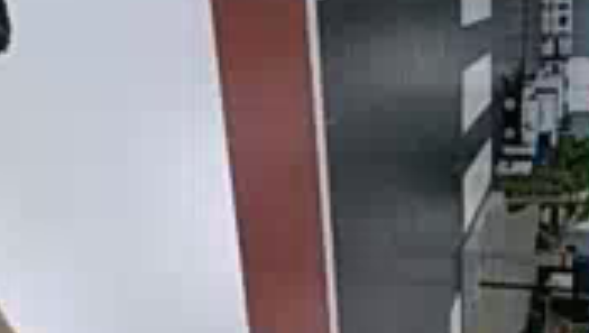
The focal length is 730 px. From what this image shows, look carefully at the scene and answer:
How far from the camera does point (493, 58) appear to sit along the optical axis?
27.291ft

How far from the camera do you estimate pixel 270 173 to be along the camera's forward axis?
8.883 ft

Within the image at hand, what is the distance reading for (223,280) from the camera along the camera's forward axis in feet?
1.639

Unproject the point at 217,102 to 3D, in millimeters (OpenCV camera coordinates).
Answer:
(-51, -41, 488)

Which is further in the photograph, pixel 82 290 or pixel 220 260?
pixel 220 260

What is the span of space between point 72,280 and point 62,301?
0.039 feet

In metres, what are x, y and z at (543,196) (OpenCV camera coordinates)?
(2.936, 0.368, 8.563)

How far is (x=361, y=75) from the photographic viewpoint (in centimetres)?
368.8

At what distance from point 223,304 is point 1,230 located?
0.696ft

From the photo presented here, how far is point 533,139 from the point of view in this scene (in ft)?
30.028

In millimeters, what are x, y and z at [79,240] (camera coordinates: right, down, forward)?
(-106, 37, 360)

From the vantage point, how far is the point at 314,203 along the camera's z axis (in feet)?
10.187

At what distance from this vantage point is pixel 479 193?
296.36 inches

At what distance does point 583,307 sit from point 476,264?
7.899m

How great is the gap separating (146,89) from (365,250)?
3.446 meters

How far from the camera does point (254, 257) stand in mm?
2576

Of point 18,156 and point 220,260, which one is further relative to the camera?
point 220,260

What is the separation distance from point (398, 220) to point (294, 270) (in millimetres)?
1655

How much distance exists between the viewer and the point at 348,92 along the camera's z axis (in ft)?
11.493

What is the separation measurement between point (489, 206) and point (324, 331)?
5071mm
